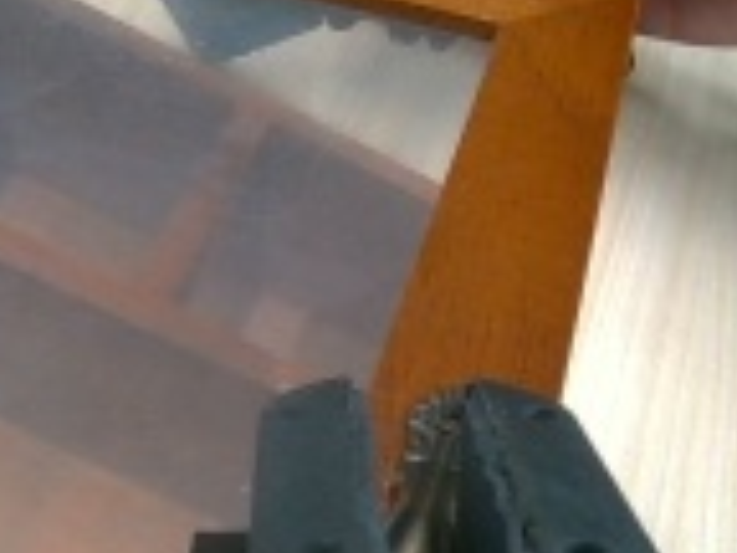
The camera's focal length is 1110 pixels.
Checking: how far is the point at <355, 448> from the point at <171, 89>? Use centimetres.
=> 13.6 centimetres
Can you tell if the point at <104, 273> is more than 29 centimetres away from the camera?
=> No
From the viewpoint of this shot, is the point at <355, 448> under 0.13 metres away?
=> Yes
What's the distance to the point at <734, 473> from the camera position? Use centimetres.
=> 30.7 centimetres
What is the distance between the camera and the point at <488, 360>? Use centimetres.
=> 16.5 centimetres
